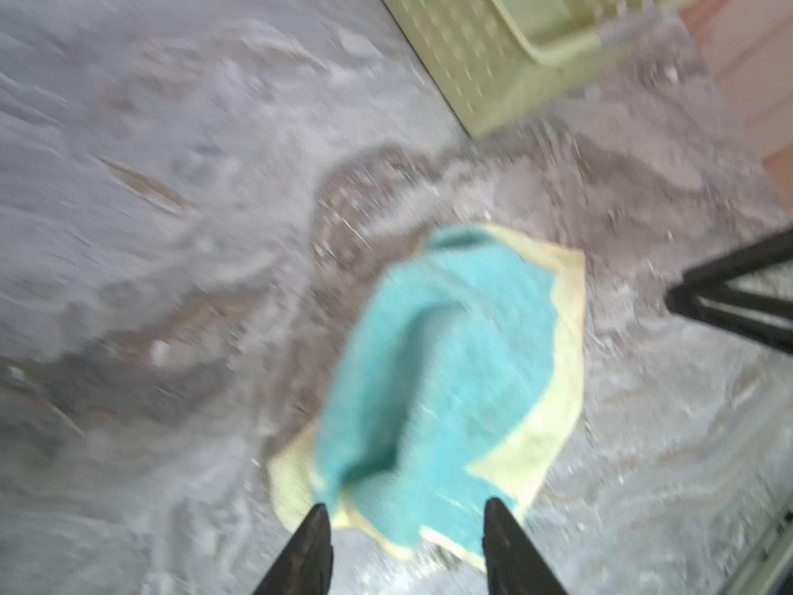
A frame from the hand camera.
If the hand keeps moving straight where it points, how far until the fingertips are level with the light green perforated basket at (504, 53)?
Roughly 21cm
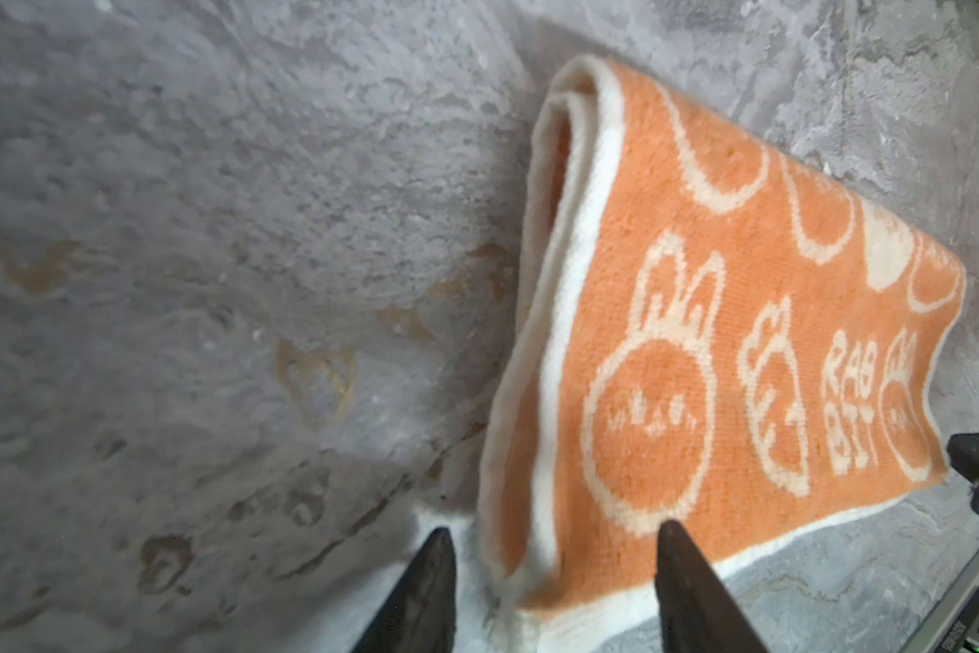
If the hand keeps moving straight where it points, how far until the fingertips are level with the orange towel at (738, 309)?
Roughly 6cm
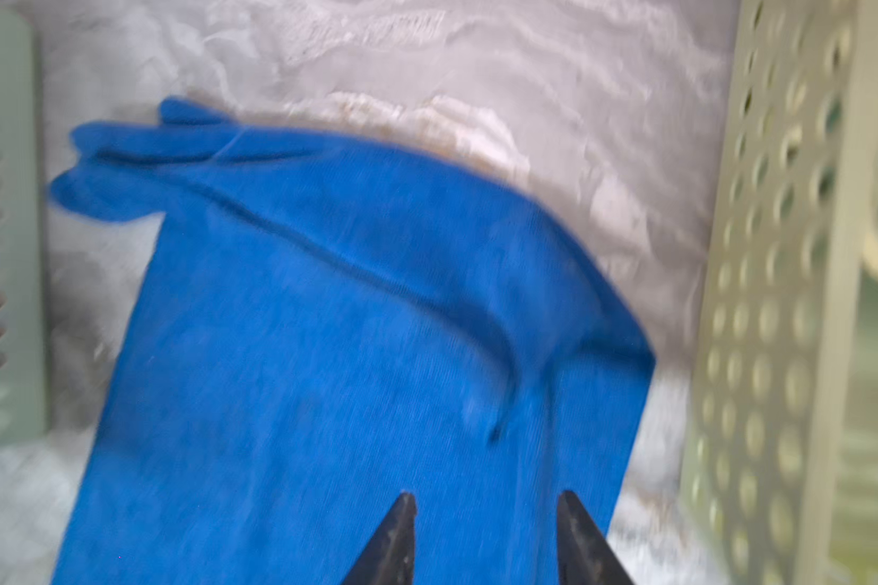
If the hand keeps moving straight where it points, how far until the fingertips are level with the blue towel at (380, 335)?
Roughly 9cm
